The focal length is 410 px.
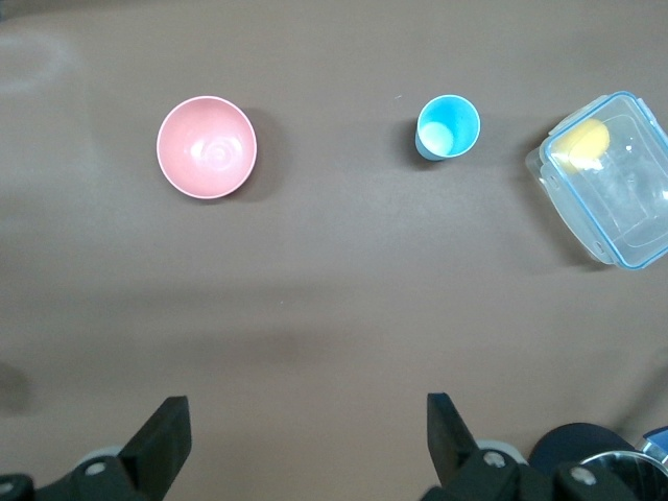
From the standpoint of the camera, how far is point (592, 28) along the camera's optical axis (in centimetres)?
55.1

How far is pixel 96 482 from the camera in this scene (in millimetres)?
97

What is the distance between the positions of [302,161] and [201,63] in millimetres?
200

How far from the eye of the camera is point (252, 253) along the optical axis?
0.585m

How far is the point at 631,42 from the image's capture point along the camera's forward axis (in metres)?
0.550

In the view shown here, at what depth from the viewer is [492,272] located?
57.5cm

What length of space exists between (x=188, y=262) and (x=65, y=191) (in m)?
0.211

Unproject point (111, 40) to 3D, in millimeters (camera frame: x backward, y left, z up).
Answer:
(-575, 324, 305)

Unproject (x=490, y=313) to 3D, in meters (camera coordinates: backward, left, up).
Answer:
(-0.578, -0.220, -0.088)

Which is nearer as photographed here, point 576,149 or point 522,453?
point 576,149

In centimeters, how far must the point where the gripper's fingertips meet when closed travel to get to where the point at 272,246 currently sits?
43.3

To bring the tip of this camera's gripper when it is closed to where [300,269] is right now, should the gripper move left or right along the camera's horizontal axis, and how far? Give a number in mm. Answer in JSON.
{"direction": "left", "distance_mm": 42}

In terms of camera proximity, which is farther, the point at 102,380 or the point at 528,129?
the point at 102,380

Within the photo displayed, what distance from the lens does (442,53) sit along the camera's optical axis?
560mm

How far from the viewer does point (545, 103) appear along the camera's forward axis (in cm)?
55.9

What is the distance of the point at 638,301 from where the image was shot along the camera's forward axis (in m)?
0.570

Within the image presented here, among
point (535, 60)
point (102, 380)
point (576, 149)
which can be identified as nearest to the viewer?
point (576, 149)

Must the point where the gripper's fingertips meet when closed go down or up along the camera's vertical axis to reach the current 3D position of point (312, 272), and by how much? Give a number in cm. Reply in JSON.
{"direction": "up", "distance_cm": 3.0}

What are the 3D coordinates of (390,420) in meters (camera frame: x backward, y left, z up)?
(-0.592, -0.080, -0.247)

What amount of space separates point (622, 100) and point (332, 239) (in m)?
0.408

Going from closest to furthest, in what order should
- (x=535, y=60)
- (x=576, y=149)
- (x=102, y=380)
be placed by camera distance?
1. (x=576, y=149)
2. (x=535, y=60)
3. (x=102, y=380)

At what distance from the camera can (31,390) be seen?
0.607 metres

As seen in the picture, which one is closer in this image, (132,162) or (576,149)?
(576,149)

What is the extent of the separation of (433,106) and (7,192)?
0.623m

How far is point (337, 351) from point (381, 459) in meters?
0.176

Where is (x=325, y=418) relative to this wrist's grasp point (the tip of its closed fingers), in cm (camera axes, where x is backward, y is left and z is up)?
(-43.1, 0.6, -18.5)

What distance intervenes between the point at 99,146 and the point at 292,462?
21.51 inches
